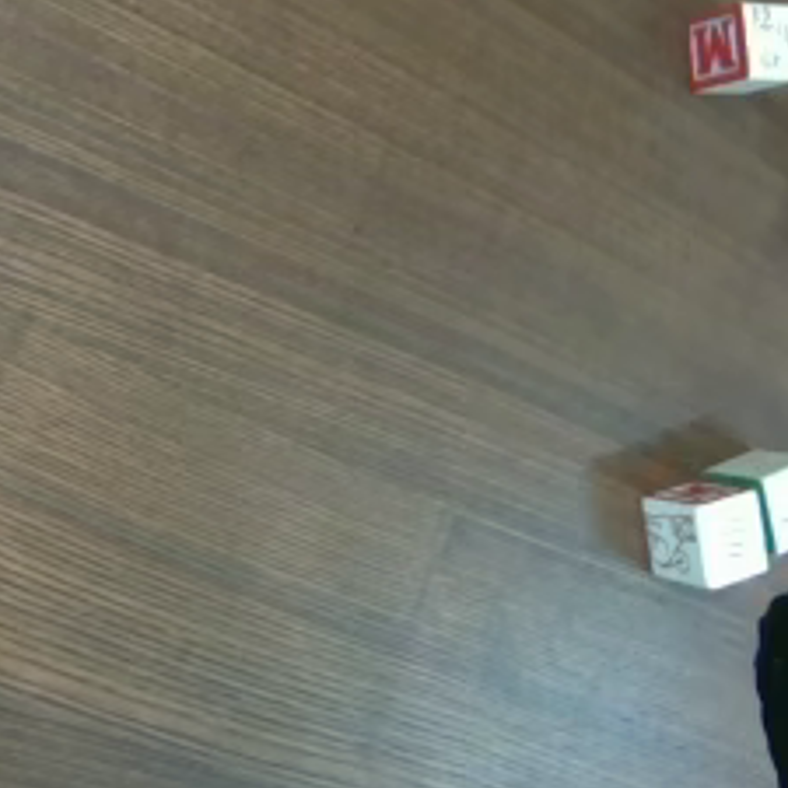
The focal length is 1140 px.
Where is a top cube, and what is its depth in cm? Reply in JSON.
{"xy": [744, 40], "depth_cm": 43.5}
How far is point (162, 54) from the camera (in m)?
0.36
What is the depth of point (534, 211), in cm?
42.1
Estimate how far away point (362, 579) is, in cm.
37.7
